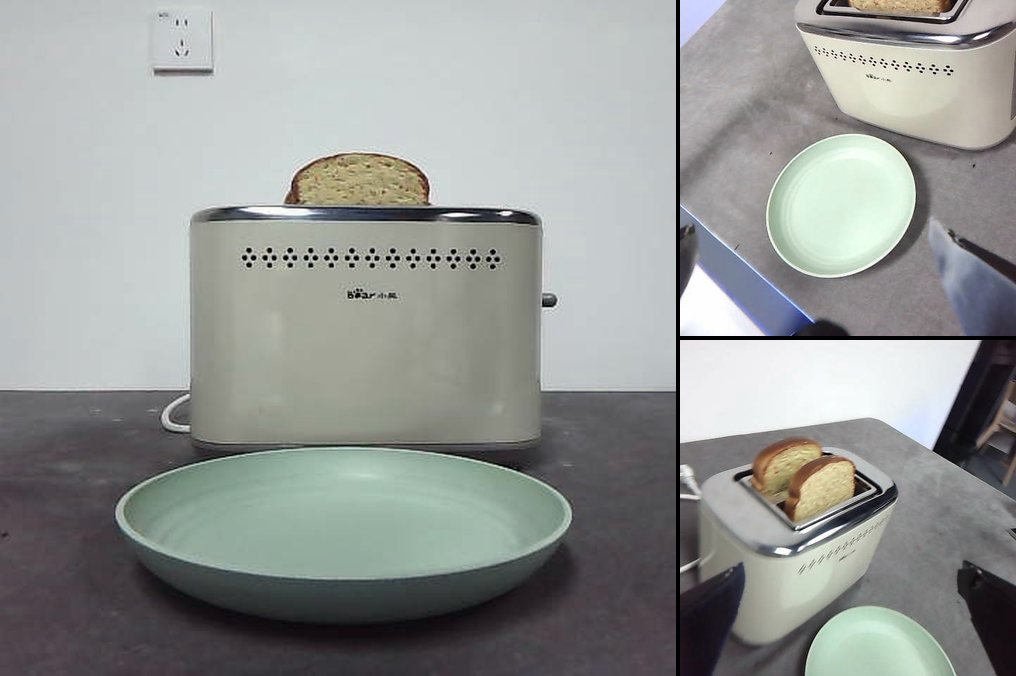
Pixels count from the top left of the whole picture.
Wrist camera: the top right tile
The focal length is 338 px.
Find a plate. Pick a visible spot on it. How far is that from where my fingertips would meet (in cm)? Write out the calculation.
Where the fingertips would meet: at (817, 233), depth ≈ 13.4 cm
Plate: at (842, 203), depth ≈ 44.5 cm
Ahead = object depth - fingertip depth = 44.5 - 13.4 = 31.1 cm
Right of the fingertips ≈ 3.3 cm
Down from the fingertips ≈ 2.1 cm
Straight-line distance = √(ahead² + right² + down²) = √(31.1² + 3.3² + 2.1²) = 31.3 cm
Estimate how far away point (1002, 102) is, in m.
0.337
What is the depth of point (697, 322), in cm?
43.9
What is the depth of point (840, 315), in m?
0.376
